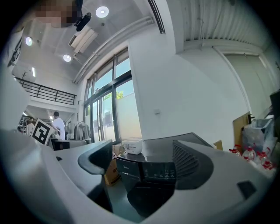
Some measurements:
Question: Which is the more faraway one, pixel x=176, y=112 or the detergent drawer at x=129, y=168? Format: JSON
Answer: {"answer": "pixel x=176, y=112"}

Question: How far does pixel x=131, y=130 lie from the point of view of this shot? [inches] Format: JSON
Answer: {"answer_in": 69.0}

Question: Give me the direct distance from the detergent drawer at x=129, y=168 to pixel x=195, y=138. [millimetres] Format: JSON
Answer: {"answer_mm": 515}

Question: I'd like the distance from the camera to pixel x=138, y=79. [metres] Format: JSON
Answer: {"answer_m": 1.475}

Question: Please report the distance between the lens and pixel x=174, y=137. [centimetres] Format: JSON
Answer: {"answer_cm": 61.9}

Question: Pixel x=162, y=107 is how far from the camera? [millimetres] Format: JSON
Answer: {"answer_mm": 1155}

